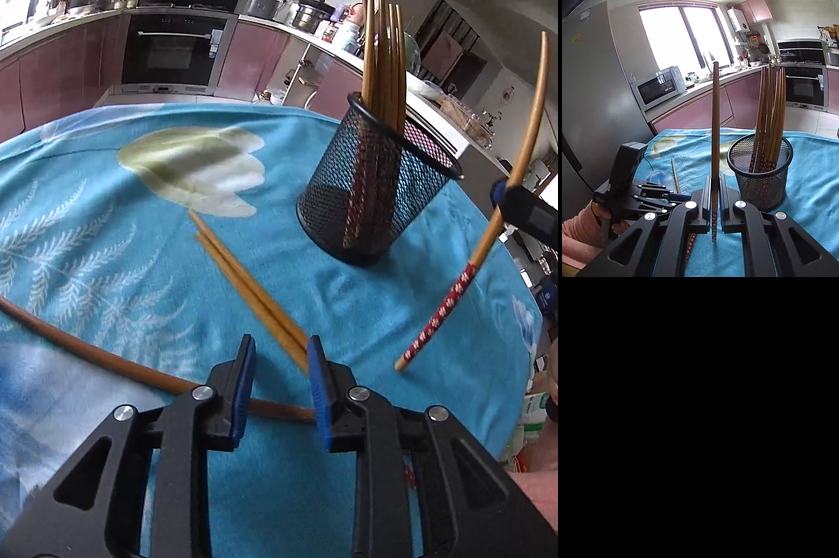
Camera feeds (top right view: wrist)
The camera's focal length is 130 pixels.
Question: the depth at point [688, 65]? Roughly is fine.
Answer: 1.6 m

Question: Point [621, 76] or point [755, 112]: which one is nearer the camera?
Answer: Point [621, 76]

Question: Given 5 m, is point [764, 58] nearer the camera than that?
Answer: Yes

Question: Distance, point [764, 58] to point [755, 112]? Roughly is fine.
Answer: 1.6 m

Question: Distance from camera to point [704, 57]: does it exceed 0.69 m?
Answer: Yes

